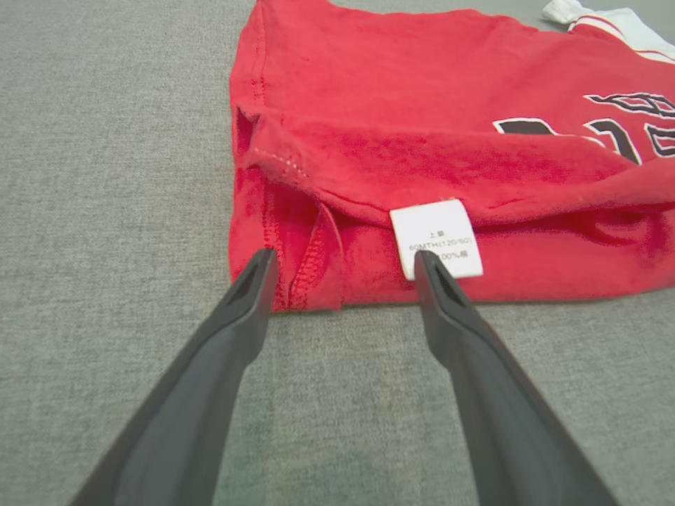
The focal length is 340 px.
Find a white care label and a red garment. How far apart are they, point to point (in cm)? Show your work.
White care label: pixel (431, 225), depth ≈ 12.1 cm
Red garment: pixel (378, 97), depth ≈ 18.6 cm
Offset in the image plane ≈ 7.4 cm
Depth offset = 18.6 - 12.1 = 6.5 cm
Total distance = √(offset in the image plane² + depth offset²) = √(7.4² + 6.5²) = 9.8 cm
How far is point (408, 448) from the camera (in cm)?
10.8
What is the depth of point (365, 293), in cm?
12.4
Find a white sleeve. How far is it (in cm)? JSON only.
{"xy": [619, 22], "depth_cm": 27.4}
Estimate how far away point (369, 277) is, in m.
0.123
